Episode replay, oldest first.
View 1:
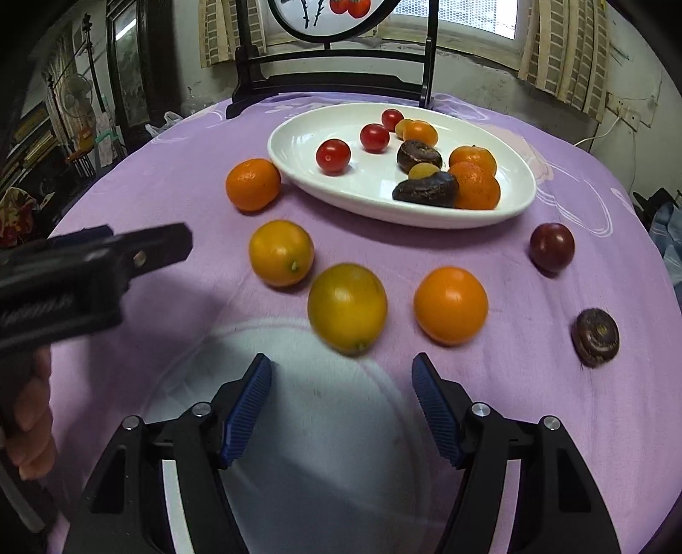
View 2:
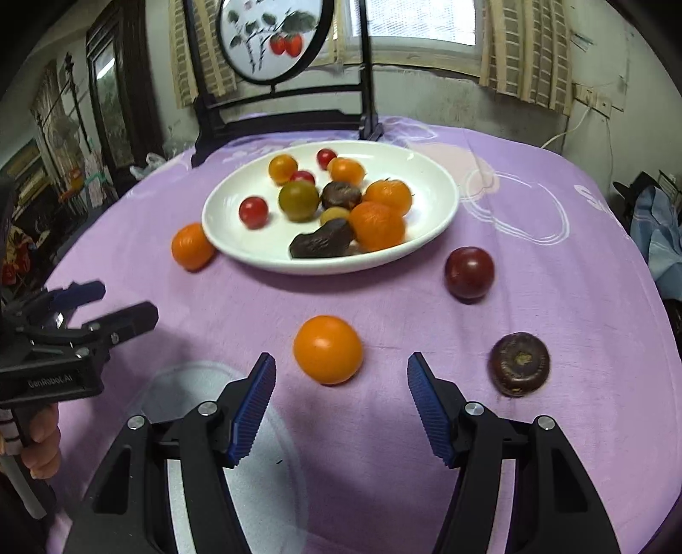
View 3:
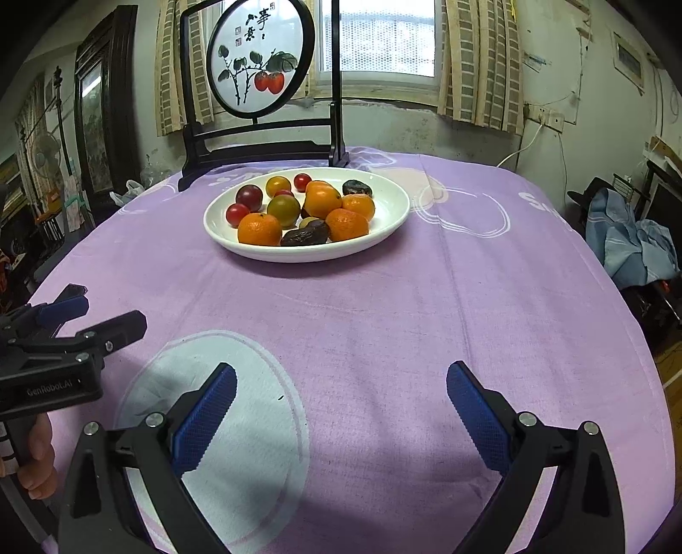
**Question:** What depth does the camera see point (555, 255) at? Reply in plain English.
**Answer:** The camera sees point (555, 255) at a depth of 26 cm.

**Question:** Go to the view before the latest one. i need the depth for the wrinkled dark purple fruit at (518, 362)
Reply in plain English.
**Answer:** The distance between the lens and the wrinkled dark purple fruit at (518, 362) is 13 cm.

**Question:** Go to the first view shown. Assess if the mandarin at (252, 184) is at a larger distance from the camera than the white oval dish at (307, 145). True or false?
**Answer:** false

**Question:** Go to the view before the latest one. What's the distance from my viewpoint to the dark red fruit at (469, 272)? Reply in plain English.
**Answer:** The distance from the camera to the dark red fruit at (469, 272) is 16 cm.

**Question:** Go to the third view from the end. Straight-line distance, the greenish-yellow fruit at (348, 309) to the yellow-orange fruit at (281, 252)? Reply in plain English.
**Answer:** The vector from the greenish-yellow fruit at (348, 309) to the yellow-orange fruit at (281, 252) has a length of 5 cm.

